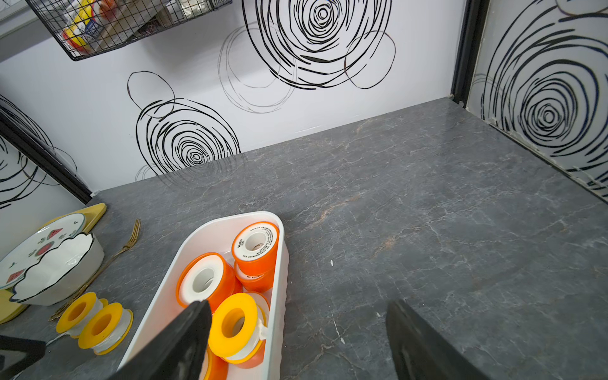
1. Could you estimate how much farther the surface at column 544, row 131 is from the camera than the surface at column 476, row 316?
15.6 cm
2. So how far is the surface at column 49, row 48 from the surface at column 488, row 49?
103.1 cm
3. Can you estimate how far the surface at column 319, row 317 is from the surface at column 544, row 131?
48.7 cm
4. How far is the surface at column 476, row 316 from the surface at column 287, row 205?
30.0 cm
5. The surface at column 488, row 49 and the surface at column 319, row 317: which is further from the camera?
the surface at column 488, row 49
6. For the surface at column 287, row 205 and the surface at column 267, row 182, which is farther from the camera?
the surface at column 267, row 182
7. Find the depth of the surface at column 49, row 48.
52.6 cm
